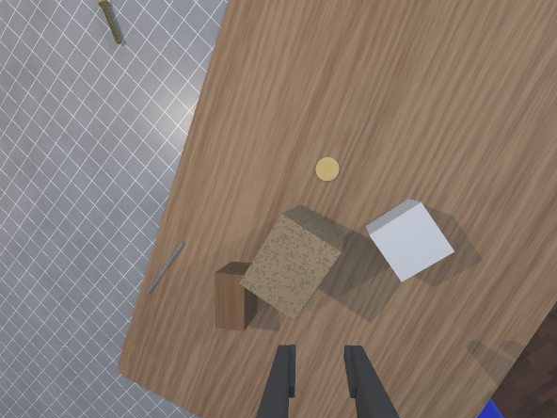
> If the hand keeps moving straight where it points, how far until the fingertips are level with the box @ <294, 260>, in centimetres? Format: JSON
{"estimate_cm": 8.5}
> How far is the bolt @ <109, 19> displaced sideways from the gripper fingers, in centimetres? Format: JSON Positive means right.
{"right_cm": -20.7}
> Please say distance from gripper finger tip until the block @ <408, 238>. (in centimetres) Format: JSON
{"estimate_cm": 13.6}
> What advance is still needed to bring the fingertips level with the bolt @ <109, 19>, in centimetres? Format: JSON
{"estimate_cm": 26.1}
